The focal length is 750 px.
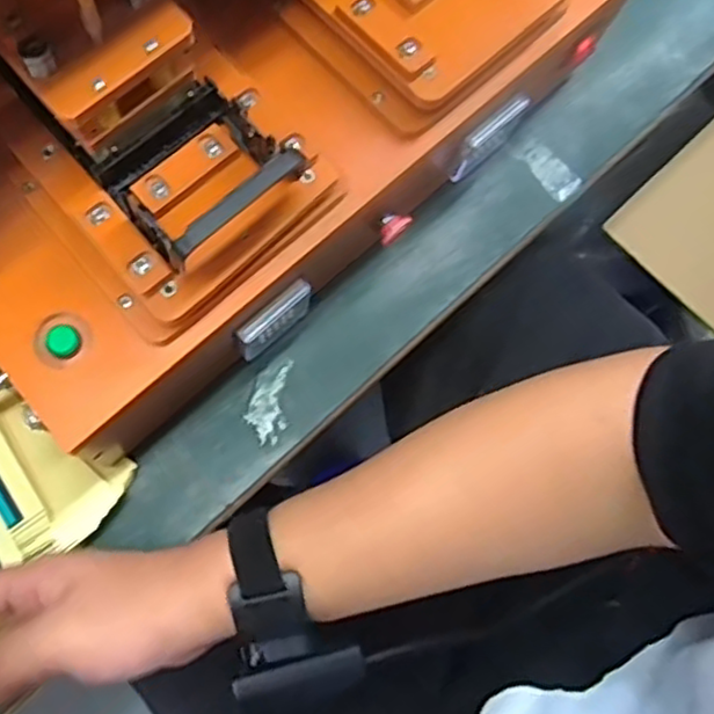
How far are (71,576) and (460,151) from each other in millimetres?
339

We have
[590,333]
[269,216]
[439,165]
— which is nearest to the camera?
[269,216]

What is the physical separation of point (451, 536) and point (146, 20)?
0.28 metres

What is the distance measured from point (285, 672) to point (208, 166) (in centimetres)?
25.9

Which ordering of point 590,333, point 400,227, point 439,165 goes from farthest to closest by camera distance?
point 590,333 > point 439,165 > point 400,227

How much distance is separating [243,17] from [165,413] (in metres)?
0.25

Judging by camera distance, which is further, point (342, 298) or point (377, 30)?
point (342, 298)

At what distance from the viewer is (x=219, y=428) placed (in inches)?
19.59

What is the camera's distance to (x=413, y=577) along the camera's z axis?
1.232 ft

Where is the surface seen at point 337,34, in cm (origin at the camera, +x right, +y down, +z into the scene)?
(-1.1, -18.0, 40.5)

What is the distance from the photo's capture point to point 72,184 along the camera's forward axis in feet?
1.19

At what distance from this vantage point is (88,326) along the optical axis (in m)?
0.38

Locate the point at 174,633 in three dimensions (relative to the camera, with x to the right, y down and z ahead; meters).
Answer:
(-0.088, 0.129, 0.364)

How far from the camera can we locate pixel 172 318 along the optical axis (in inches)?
14.42

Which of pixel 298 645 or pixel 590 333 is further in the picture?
pixel 590 333

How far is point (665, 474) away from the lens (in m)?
0.34

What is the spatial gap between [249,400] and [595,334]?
273 millimetres

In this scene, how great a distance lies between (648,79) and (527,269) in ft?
0.56

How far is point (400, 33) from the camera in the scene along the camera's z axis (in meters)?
0.39

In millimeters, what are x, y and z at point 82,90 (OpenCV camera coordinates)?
(-122, -118, 311)

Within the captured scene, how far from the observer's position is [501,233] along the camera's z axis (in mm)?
552

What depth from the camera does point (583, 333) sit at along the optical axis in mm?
595

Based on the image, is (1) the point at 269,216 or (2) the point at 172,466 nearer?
(1) the point at 269,216
